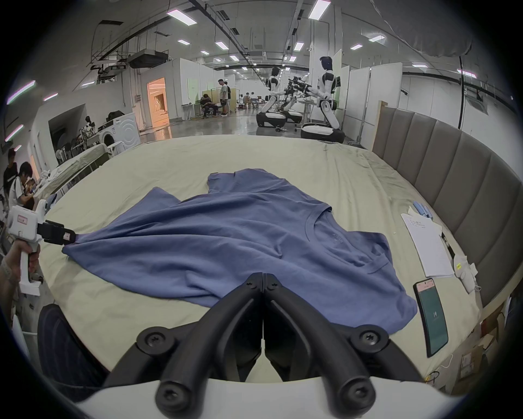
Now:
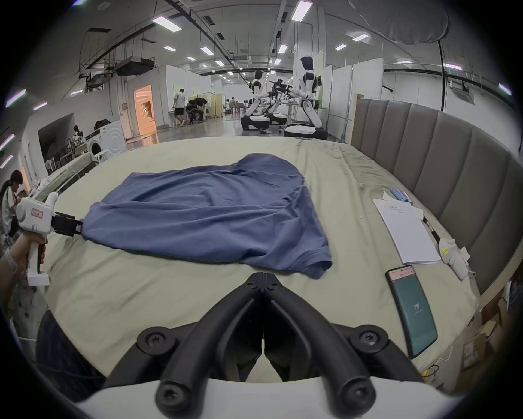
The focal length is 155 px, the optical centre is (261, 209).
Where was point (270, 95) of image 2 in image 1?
[286, 92]
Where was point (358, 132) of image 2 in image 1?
[382, 140]
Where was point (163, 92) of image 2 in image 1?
[176, 85]
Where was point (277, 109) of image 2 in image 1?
[293, 107]
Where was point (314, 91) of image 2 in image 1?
[332, 91]
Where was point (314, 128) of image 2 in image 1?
[331, 129]
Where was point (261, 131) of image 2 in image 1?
[277, 128]
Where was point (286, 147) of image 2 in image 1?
[314, 152]
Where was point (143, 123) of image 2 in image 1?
[156, 116]
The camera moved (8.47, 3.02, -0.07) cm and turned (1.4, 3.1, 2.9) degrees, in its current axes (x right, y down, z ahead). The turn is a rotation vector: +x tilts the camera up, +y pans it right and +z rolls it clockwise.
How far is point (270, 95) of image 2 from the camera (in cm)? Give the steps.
Same point in image 1: (286, 92)
Lens distortion: too large to triangulate
Estimated depth ≈ 302.3 cm
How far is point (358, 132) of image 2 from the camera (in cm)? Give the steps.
Same point in image 1: (382, 140)
Lens distortion: too large to triangulate
Estimated depth ≈ 77.1 cm
